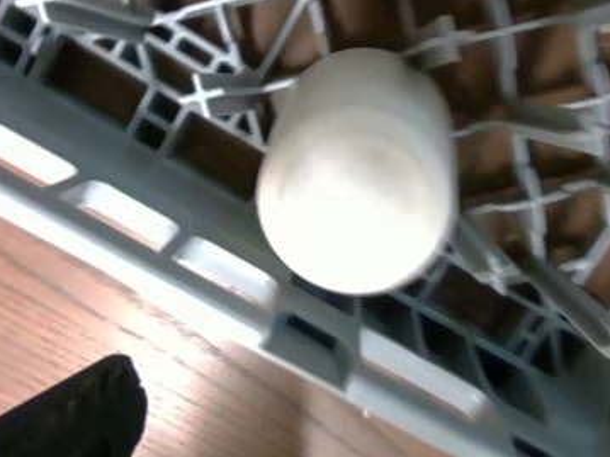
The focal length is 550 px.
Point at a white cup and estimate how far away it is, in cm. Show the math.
Position in the image: (357, 182)
Edge pixels: (271, 141), (456, 203)
Size in the image = √((456 − 271)² + (203 − 141)²) = 195 px
Physical size ≈ 5.6 cm
Distance from the camera = focal length × physical size ÷ size in the image = 550 × 5.6 ÷ 195 = 15.8 cm
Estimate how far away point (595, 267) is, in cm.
26.5
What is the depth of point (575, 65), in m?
0.244
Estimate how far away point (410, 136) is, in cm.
15.3
